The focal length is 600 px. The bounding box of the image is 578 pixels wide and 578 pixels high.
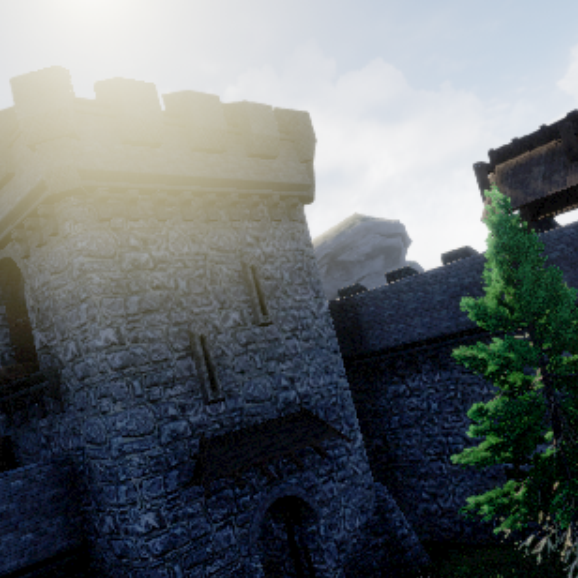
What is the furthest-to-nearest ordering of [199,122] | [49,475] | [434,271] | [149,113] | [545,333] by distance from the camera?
[434,271], [199,122], [149,113], [49,475], [545,333]

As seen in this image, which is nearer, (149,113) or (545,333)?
(545,333)

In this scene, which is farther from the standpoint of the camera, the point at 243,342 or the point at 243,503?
the point at 243,342

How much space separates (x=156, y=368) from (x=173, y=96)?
8.82 meters

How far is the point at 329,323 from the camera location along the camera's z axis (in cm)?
2236

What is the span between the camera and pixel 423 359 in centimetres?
2522

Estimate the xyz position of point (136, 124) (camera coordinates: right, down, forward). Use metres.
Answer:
(-4.44, -4.66, 17.00)

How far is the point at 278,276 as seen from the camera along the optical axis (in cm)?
2105

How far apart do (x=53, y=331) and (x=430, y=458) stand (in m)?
16.2

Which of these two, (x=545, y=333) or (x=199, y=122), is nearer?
(x=545, y=333)

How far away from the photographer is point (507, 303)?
52.2 feet

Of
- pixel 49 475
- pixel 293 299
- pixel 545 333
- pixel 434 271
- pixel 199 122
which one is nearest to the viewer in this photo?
pixel 545 333

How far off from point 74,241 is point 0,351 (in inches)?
252

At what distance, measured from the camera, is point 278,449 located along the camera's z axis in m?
18.1

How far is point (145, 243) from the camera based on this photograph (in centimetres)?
1724

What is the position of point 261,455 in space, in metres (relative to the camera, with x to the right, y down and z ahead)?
(-0.88, 4.93, 17.55)

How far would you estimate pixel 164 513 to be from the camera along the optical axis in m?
15.2

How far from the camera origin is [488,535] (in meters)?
23.8

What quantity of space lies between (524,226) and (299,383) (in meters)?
8.55

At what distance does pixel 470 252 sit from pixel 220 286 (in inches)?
530

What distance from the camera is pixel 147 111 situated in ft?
56.8

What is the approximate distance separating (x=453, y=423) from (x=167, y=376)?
1295 cm

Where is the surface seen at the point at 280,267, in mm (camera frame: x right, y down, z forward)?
(-425, -724, 21257)
